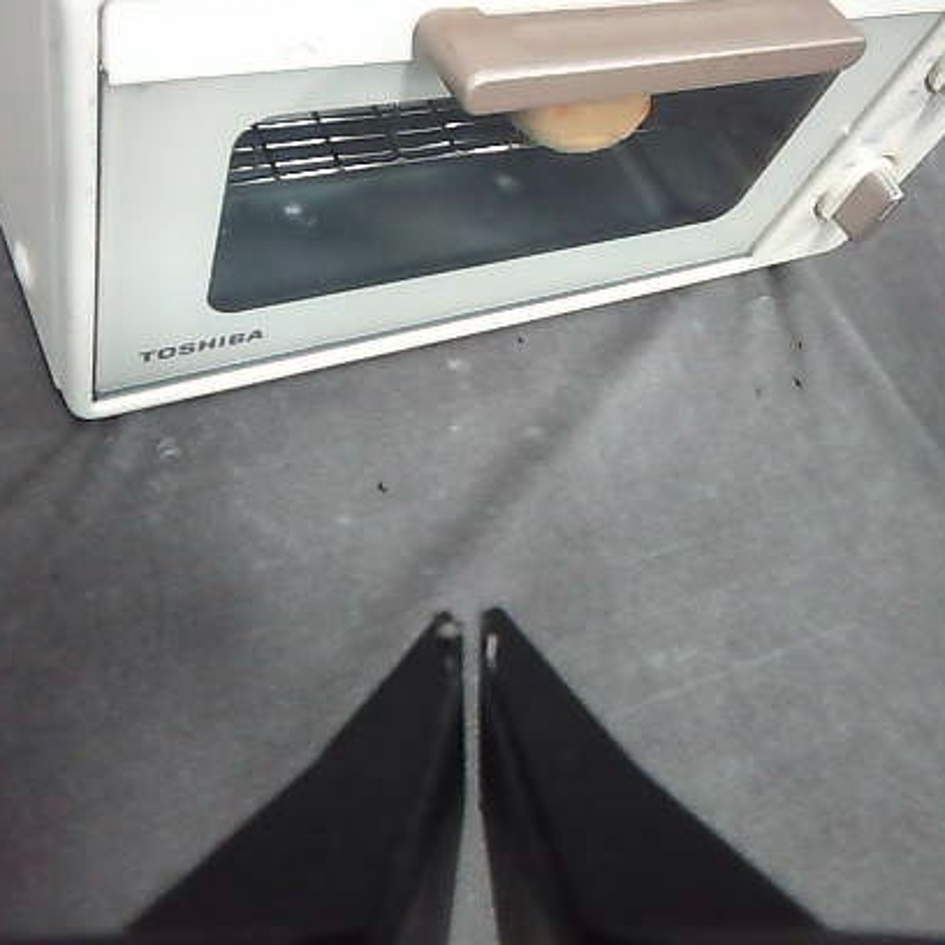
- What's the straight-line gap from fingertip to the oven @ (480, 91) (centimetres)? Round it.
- Approx. 15 cm.
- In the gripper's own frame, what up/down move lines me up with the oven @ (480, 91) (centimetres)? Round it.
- Up 5 cm.
